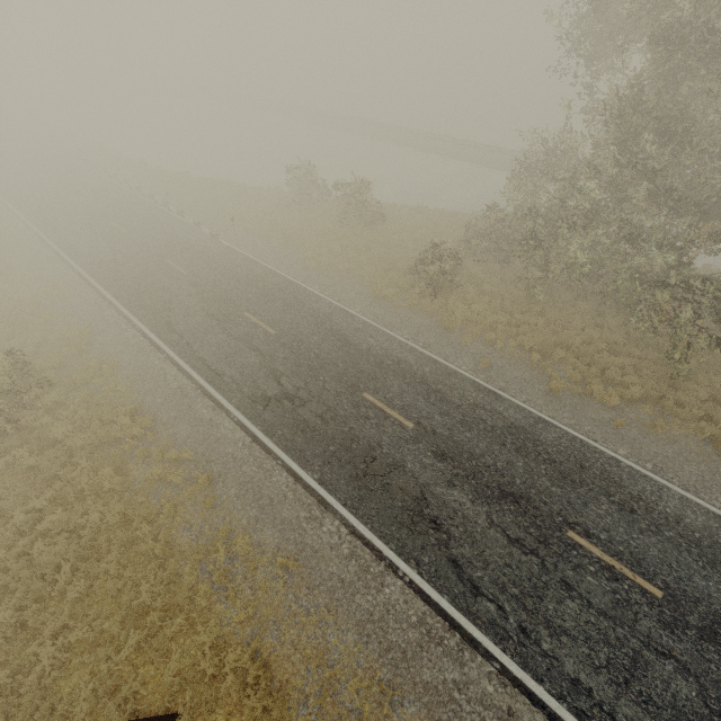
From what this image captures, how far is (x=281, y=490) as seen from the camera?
10805mm

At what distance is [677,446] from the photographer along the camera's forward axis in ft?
40.1

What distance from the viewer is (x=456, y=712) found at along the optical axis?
24.3ft

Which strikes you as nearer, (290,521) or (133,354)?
(290,521)

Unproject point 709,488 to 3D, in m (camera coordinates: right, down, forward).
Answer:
(10.75, 3.94, 11.12)

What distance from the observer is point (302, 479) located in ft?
35.9

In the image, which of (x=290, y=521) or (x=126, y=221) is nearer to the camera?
(x=290, y=521)

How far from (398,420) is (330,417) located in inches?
92.1

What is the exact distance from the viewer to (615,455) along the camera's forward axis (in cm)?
1172

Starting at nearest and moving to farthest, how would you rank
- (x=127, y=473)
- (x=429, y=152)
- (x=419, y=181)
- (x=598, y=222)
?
(x=127, y=473) < (x=598, y=222) < (x=419, y=181) < (x=429, y=152)

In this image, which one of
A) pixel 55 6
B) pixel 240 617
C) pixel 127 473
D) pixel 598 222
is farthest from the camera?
pixel 55 6

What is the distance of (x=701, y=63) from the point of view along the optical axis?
11.1 metres

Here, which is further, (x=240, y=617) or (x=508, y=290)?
(x=508, y=290)

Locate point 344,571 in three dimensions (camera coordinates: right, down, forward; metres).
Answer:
(-0.42, 5.42, 9.25)

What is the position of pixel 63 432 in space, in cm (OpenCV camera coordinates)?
(-978, 236, 1188)

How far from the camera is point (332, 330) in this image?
16.0 m
